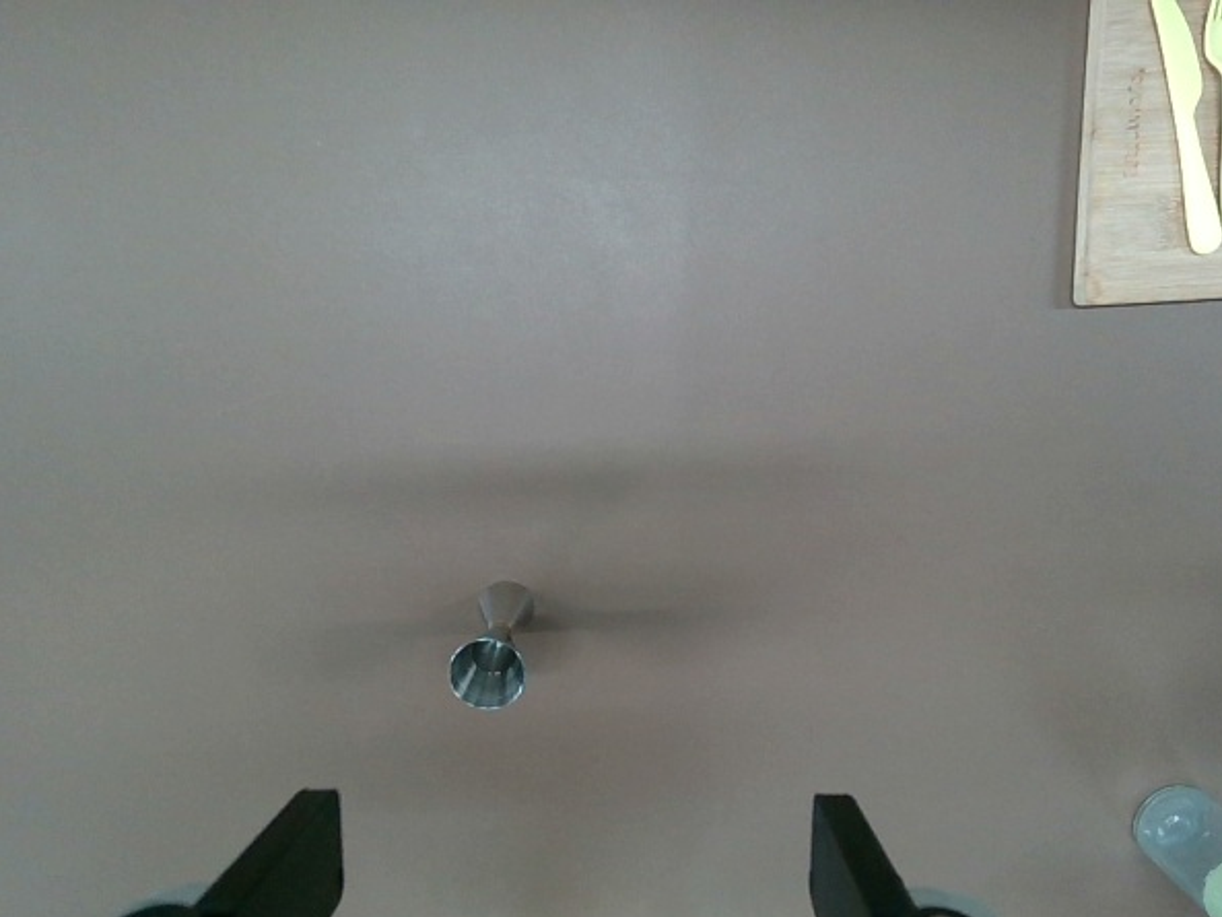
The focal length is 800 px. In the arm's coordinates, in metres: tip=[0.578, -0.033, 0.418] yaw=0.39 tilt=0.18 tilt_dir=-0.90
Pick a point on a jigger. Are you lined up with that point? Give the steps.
Jigger: pixel (485, 668)
Going straight down, the gripper lands at: (586, 438)
Offset right in the picture ≈ -0.068 m
Offset up in the picture ≈ -0.124 m
Picture right, in the arm's axes = (cos(yaw), sin(yaw)) = (cos(0.39), sin(0.39)) = (0.925, 0.380)
Picture up, in the arm's axes = (-sin(yaw), cos(yaw)) = (-0.380, 0.925)
Move = offset right × picture right + offset up × picture up = -0.068 × (0.925, 0.380) + (-0.124) × (-0.380, 0.925) = (-0.016, -0.141) m
Target = tip + move = (0.578, -0.033) + (-0.016, -0.141) = (0.562, -0.174) m
Distance to move = √((-0.016)² + (-0.141)²) = 0.142 m
Lined up (within 0.02 m)? 0.142 ≥ 0.02, so no
